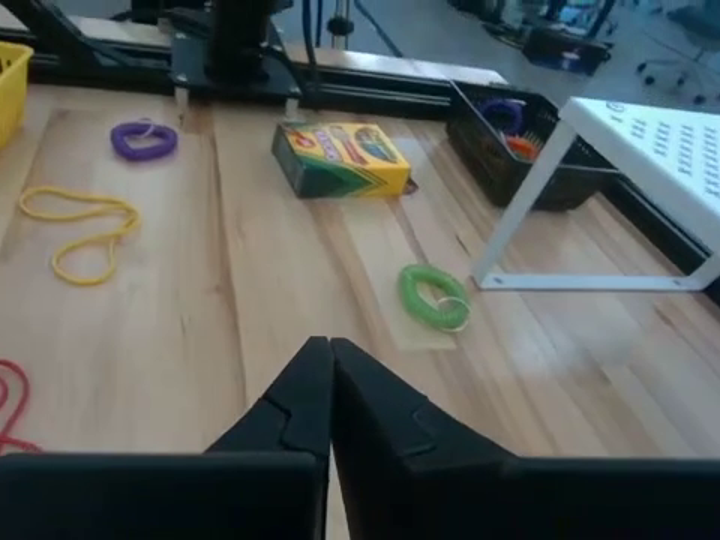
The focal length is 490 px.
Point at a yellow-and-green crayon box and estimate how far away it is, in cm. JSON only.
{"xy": [342, 159], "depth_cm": 38.6}
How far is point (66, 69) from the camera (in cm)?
43.8
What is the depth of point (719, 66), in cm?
363.3
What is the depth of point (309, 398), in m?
0.075
